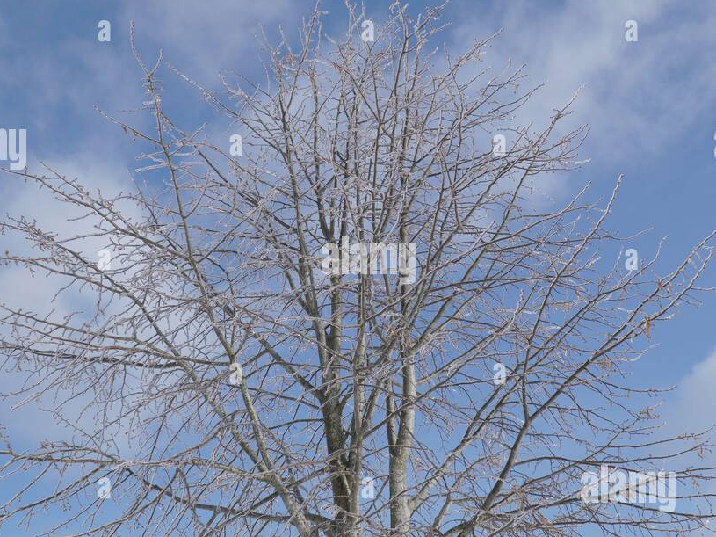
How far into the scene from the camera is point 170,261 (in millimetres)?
6574

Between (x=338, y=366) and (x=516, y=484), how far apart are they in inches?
59.4

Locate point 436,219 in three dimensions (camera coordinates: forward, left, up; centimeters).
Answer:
(595, -55, 35)

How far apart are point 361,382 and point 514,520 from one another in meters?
1.40

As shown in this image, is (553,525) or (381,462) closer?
(553,525)

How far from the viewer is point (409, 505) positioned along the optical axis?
6.14m

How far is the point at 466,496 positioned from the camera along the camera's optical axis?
598 centimetres

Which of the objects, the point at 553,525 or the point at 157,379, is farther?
the point at 157,379

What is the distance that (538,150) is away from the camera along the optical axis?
6626mm

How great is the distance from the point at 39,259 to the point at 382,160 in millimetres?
2660

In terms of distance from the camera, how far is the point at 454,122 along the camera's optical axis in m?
6.65

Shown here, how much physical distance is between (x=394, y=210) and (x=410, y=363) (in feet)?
3.89

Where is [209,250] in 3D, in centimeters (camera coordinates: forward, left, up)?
(635, 112, 14)

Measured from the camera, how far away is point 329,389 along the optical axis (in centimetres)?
631

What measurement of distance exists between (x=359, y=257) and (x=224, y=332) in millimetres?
1122

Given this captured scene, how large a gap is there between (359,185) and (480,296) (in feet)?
5.35

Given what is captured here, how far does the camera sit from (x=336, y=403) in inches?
253

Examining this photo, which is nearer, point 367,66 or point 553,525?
point 553,525

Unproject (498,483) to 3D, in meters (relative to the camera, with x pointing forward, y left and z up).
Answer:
(5.73, -0.97, -1.49)

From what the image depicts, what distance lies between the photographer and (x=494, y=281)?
706 cm

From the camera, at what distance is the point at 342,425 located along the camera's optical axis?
21.1 feet
